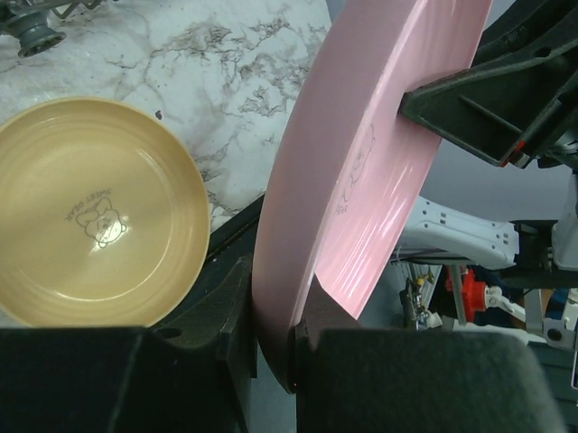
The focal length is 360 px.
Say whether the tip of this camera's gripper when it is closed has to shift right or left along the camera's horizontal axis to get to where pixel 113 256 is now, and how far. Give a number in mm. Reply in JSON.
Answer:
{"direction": "left", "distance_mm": 152}

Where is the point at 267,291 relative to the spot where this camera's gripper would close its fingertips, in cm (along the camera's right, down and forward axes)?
(0.1, -0.1, -5.9)

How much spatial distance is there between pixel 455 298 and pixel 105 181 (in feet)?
4.53

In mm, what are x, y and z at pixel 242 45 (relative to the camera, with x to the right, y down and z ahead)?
(-66, -233, 467)

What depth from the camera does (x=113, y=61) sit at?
326 mm

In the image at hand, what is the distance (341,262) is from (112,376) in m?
0.18

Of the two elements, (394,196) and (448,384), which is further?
(394,196)

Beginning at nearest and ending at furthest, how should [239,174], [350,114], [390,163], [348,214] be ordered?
[350,114]
[348,214]
[390,163]
[239,174]

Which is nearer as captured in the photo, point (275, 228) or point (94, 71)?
point (275, 228)

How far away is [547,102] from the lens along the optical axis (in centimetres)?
20.3

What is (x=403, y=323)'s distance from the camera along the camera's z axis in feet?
2.89

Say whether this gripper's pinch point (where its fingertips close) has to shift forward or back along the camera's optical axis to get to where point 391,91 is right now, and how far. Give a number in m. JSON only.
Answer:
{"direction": "forward", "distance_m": 0.034}

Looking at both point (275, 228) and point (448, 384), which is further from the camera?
point (275, 228)

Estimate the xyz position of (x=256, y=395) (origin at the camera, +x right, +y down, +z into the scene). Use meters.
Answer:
(-0.009, 0.043, 0.087)

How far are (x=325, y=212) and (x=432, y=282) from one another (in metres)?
1.11

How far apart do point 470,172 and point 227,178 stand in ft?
1.72

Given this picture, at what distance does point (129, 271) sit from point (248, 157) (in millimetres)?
215

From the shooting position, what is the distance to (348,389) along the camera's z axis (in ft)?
0.10

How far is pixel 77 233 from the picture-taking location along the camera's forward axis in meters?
0.29

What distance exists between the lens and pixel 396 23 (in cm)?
7.2

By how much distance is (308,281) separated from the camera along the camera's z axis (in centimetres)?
8.2

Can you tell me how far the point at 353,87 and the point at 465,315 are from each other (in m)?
1.54

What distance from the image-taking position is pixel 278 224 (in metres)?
0.09

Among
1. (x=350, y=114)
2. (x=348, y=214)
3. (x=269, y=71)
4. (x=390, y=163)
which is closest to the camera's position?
(x=350, y=114)

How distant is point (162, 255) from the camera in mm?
348

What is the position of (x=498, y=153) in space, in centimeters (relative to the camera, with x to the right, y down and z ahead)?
(13.1, -4.3, 22.3)

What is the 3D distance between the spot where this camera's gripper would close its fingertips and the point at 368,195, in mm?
86
